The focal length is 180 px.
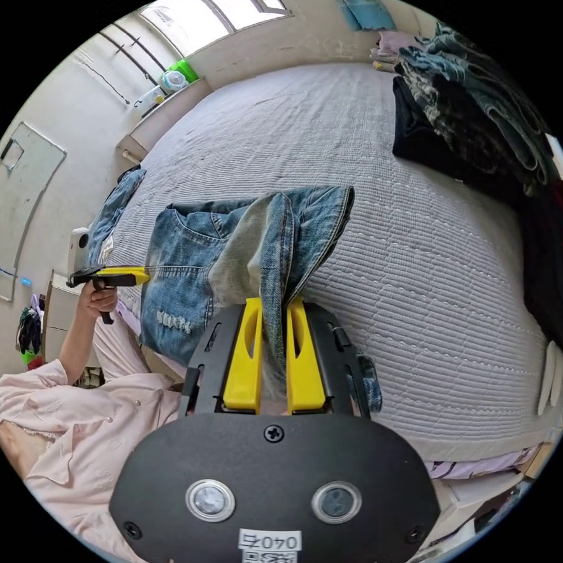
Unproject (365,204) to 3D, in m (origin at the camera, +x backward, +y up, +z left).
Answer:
(-0.270, 0.132, -0.140)

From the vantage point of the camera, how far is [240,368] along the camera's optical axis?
6.8cm

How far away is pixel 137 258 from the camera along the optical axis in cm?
44.8

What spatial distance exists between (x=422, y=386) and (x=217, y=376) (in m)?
0.25

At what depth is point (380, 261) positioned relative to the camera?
233mm

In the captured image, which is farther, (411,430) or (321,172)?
(321,172)

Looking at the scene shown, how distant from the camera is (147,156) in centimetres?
93.1

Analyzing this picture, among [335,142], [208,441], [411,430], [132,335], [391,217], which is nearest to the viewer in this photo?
[208,441]

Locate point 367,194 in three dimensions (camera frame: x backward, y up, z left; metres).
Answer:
(-0.275, 0.153, -0.149)

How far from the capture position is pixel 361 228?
0.26m

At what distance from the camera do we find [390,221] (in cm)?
24.7

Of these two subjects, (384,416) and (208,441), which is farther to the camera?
(384,416)

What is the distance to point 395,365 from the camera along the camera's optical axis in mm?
183

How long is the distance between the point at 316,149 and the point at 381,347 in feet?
1.40

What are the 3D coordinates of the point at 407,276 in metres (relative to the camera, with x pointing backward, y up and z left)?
(-0.213, 0.011, -0.173)

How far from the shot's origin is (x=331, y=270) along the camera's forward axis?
251mm

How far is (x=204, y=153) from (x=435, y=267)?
0.76 meters

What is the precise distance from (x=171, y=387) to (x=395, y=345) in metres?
0.61

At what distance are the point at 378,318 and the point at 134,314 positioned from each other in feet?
1.86

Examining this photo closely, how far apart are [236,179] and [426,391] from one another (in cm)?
55.0

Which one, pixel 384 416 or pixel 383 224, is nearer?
pixel 384 416

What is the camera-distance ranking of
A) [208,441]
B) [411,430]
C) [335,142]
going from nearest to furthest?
[208,441] → [411,430] → [335,142]

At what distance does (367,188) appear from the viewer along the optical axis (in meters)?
0.28
